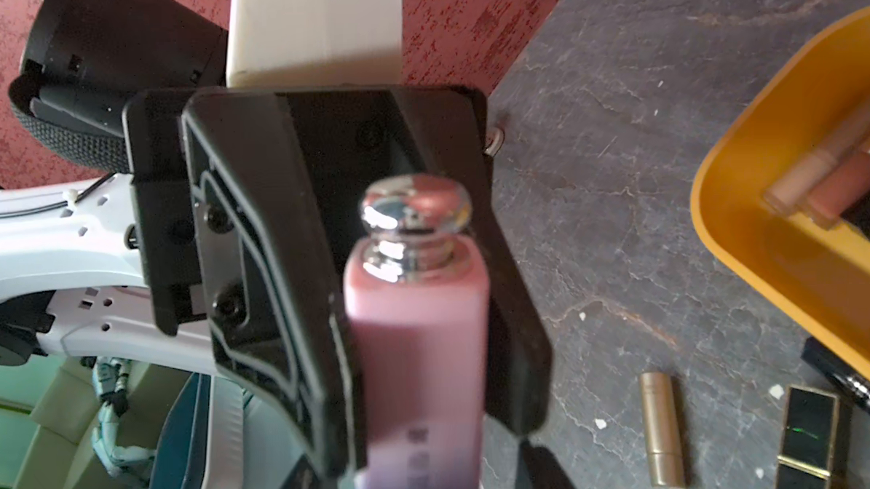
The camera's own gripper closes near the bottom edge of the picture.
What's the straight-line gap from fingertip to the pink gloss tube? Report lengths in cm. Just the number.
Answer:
5
